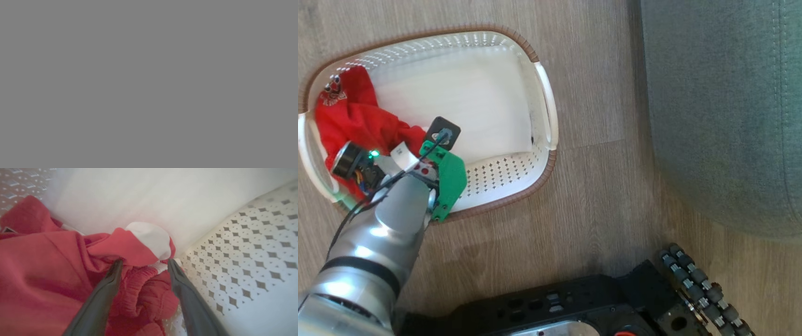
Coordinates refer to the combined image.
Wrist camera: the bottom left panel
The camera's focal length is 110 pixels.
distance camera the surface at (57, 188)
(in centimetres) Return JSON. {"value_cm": 11.0}
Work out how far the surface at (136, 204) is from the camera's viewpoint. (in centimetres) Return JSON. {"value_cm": 12.4}
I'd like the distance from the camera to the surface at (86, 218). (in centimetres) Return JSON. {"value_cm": 13.0}
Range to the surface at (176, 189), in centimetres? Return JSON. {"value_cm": 11.6}
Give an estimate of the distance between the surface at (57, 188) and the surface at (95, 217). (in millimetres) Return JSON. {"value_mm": 44}
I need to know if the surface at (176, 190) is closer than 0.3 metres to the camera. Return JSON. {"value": true}
